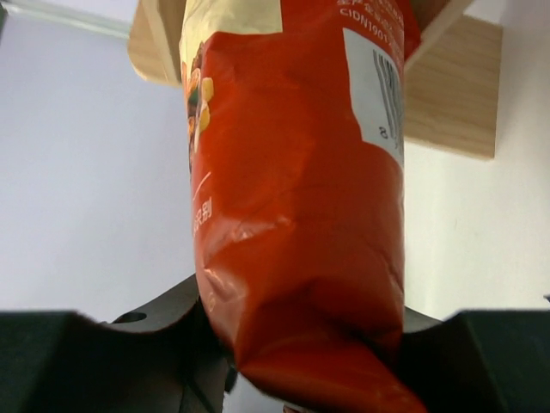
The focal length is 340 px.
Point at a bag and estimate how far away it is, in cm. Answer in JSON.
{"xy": [293, 82], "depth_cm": 7.7}
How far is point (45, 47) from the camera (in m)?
0.78
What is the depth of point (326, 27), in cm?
8.3
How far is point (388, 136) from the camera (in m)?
0.08
